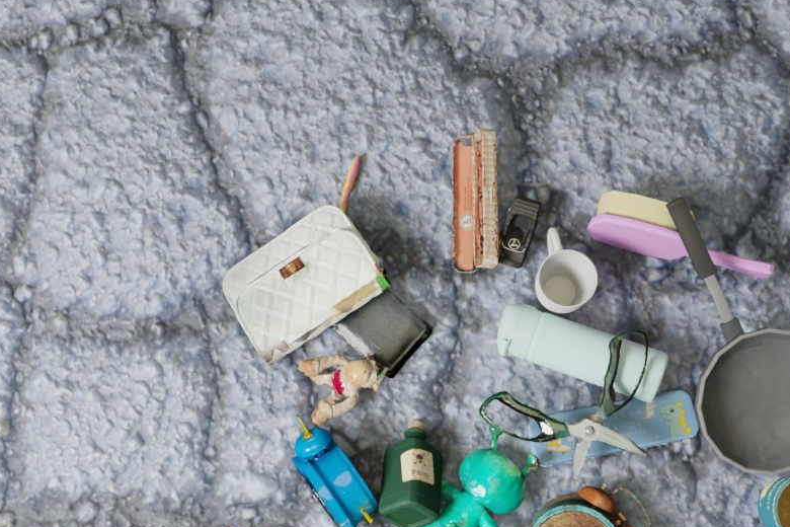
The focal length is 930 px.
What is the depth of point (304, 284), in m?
1.146
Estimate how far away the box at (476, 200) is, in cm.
120.8
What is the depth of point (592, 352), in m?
1.121
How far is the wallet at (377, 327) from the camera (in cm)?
120.1
